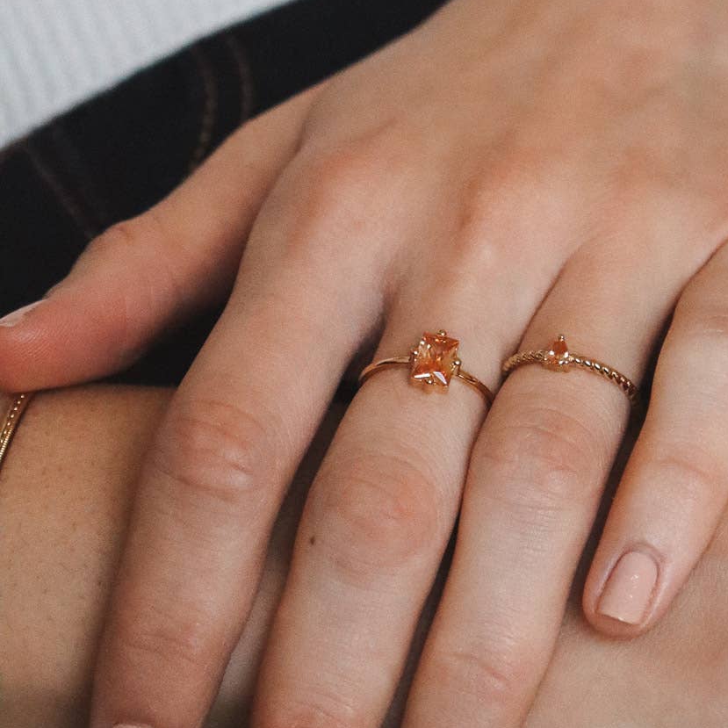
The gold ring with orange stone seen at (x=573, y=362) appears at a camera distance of 233 mm.
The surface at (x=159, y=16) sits 283 mm from the camera.
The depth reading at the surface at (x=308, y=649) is 216 mm.
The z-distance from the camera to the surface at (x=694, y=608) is 227 mm.
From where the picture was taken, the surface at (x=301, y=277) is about 238 mm away.
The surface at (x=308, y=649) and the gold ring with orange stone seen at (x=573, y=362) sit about 49 mm from each other.
